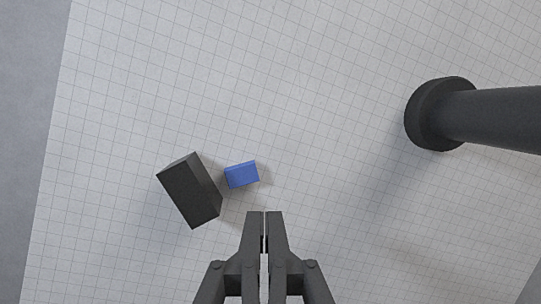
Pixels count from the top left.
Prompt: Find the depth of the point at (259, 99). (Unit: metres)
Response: Maybe 0.236m.

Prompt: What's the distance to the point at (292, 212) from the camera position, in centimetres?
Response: It's 26.8cm away.

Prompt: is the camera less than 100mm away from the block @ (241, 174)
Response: No

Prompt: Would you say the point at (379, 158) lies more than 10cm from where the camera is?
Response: Yes

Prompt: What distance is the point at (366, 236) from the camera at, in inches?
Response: Somewhere near 11.5in.

